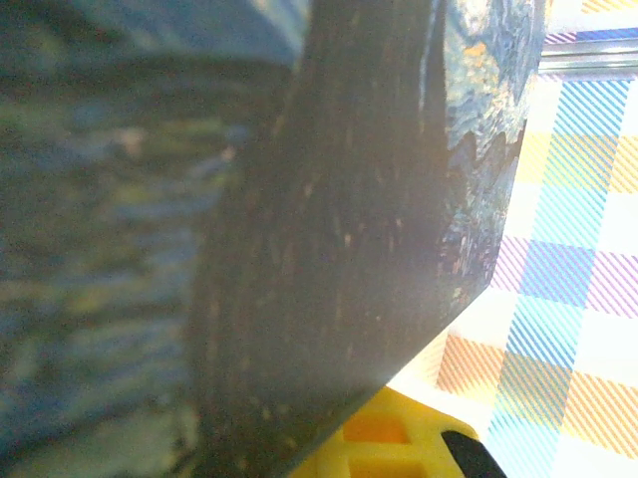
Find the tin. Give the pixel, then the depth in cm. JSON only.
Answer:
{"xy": [349, 199], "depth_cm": 5.8}

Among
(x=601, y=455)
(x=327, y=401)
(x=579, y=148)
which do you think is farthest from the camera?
(x=579, y=148)

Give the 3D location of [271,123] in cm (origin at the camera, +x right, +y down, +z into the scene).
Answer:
(-0.5, -1.3, 4.3)

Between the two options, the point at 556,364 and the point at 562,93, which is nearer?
the point at 556,364

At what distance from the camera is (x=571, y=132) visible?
0.611m

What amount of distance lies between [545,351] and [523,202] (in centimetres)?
22.9

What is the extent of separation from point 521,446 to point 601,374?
150 mm

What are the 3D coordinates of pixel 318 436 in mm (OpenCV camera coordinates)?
(1, 30, 60)

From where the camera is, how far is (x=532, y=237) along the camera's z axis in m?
0.607

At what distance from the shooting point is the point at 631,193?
560 millimetres

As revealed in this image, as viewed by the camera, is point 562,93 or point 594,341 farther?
point 562,93

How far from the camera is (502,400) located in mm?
579

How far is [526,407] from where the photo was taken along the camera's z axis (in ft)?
1.848

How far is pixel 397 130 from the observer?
2.51 inches

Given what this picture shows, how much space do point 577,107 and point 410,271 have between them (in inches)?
27.70

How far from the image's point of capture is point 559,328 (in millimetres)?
566

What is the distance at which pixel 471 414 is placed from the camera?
23.37 inches

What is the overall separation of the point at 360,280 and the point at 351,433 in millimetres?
25
